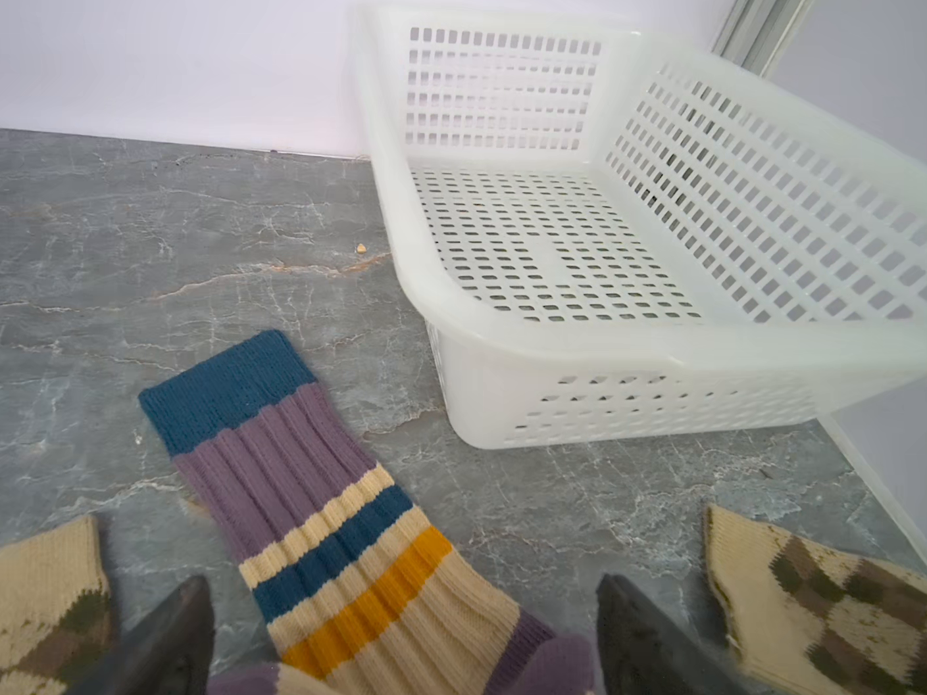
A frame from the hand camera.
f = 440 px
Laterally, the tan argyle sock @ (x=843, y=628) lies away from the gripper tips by 0.164 meters right.
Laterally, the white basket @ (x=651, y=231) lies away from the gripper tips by 0.194 meters right.
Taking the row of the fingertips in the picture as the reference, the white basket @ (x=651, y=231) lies above it.
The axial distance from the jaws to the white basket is 0.293 meters.
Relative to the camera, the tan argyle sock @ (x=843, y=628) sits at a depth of 0.165 meters.
